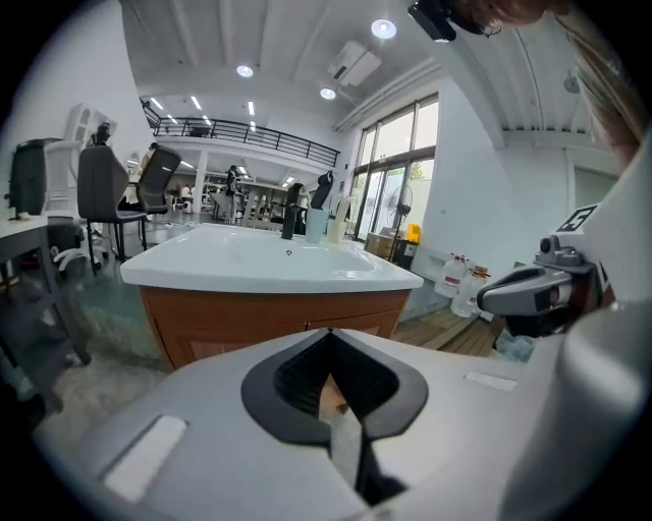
**How much extra depth does the spot at pixel x=206, y=135 have over the spot at pixel x=313, y=293? Roughly is fine.**
approx. 3.6 meters

**the depth at the faucet at x=292, y=219? Roughly is fine.**
approx. 0.5 meters

**Looking at this photo, what's the depth of the spot at pixel x=378, y=135? Roughly is fine.**
approx. 4.2 meters

**How far into the scene is the spot at pixel x=260, y=316, counting from the camera? Roughly is fine.**
approx. 0.2 meters

**Could you estimate how far the spot at pixel x=360, y=188 is from the camera? Roughly is fine.**
approx. 4.9 meters

**ok so the spot at pixel x=425, y=234 and the spot at pixel x=288, y=118, which one is further away from the camera in this shot**
the spot at pixel x=288, y=118

**Any idea how far the spot at pixel x=288, y=118 is from the faucet at x=292, y=219? Roughly is fine.**
approx. 6.9 meters

